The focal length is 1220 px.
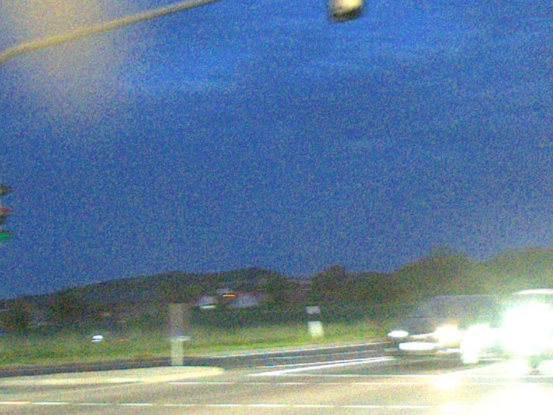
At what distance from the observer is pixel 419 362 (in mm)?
27062

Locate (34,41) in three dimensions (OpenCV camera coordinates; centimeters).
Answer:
(-393, -256, 2021)

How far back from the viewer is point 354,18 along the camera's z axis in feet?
61.7

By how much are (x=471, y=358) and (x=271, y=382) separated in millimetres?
6004

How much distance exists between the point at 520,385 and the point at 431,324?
6.29 m

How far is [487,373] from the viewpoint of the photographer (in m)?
22.7

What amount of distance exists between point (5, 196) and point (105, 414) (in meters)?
5.38

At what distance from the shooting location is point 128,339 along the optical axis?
1430 inches

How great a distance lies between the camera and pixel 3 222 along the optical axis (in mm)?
20427

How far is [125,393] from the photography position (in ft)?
66.7

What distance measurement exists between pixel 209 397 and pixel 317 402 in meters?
2.09

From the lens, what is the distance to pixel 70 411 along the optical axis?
17344 millimetres

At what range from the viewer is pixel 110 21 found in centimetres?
1973

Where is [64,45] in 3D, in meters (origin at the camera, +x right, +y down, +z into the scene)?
(-3.46, -2.51, 20.24)

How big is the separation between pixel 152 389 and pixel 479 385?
5575 mm

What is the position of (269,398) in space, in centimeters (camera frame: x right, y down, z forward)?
(-11, 280, 1862)

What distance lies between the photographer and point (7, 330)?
1448 inches
